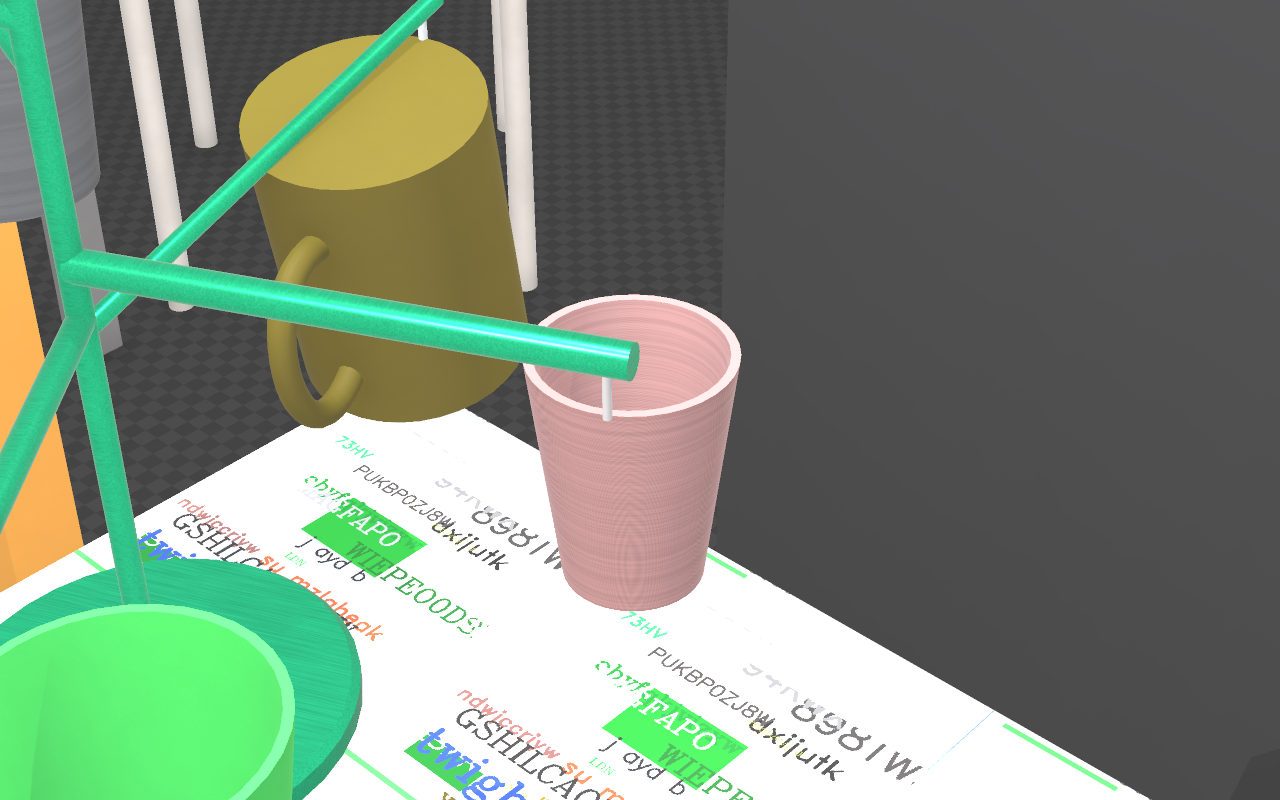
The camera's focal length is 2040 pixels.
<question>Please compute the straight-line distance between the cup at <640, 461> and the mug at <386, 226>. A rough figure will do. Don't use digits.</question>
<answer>one hundred thirty-eight millimetres</answer>
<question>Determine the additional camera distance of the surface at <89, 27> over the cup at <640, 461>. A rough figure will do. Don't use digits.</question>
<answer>two thousand two hundred forty-seven millimetres</answer>
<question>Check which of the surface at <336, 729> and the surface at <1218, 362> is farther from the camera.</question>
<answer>the surface at <1218, 362></answer>
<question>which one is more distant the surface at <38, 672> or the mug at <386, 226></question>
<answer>the mug at <386, 226></answer>
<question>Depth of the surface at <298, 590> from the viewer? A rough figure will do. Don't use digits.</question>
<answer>seven hundred sixty-six millimetres</answer>
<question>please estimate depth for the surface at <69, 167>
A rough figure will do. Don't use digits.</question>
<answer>seven hundred forty-one millimetres</answer>
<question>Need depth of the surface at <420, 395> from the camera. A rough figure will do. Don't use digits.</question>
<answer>seven hundred thirty-six millimetres</answer>
